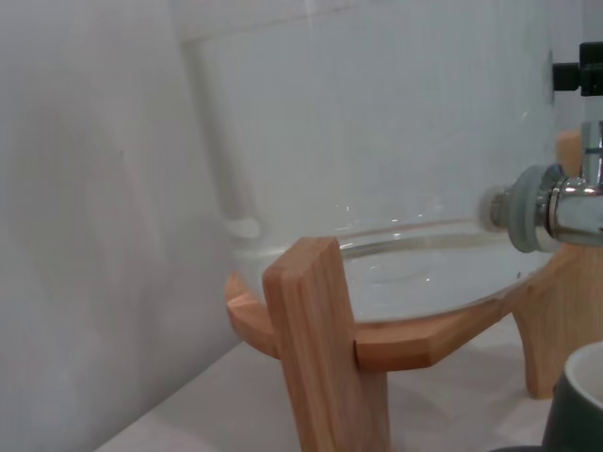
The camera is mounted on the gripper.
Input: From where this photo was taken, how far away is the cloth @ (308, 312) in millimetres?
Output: no cloth in view
Input: distance between pixel (40, 377) and pixel (23, 150) in millimetres?
Output: 130
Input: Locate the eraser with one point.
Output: not in view
Input: What depth would a depth sensor at the camera report for the faucet @ (565, 201) in millimetres?
Output: 202
Input: Nearer to camera: pixel (138, 165), or pixel (54, 60)?
Output: pixel (54, 60)
